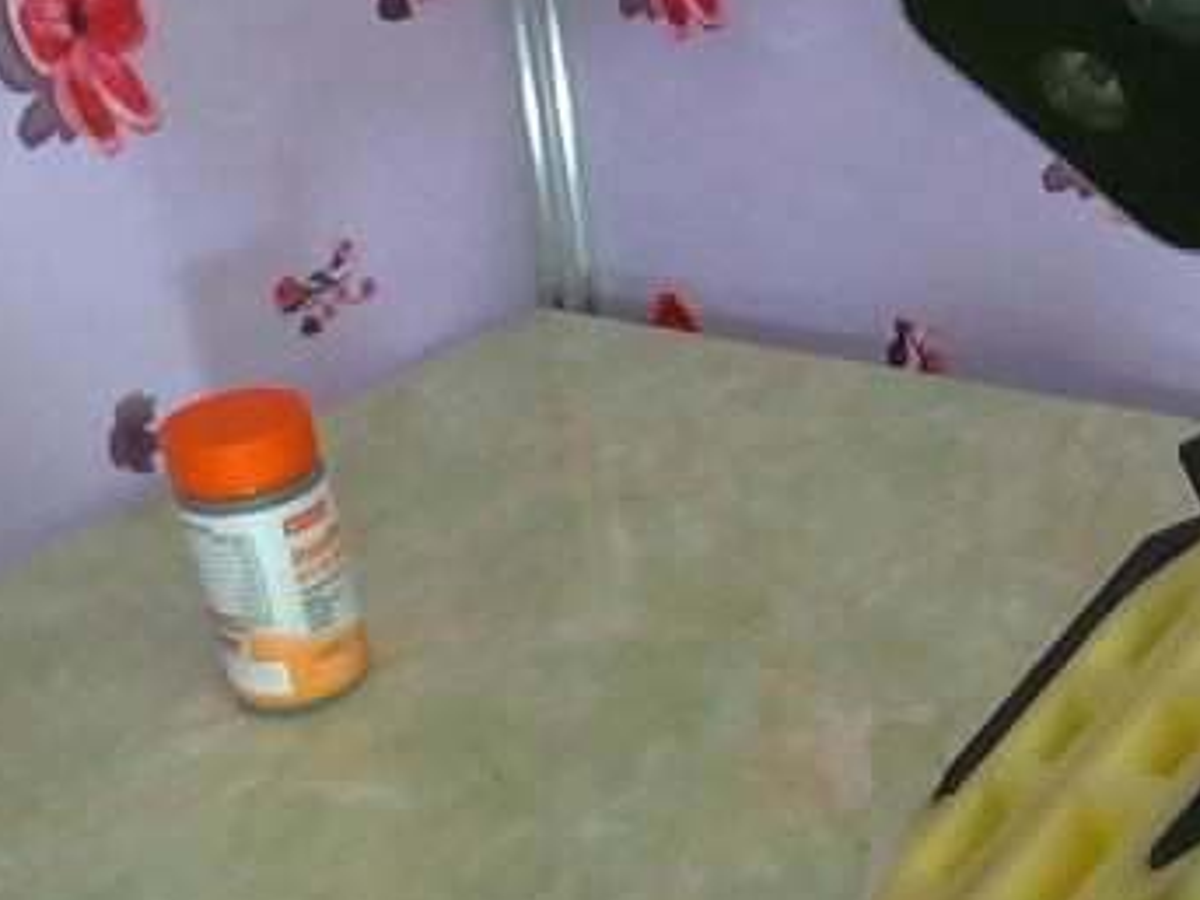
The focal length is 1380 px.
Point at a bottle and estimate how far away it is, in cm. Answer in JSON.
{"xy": [246, 471], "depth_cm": 45.6}
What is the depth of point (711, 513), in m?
0.609
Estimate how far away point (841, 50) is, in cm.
73.0
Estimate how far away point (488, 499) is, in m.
0.642
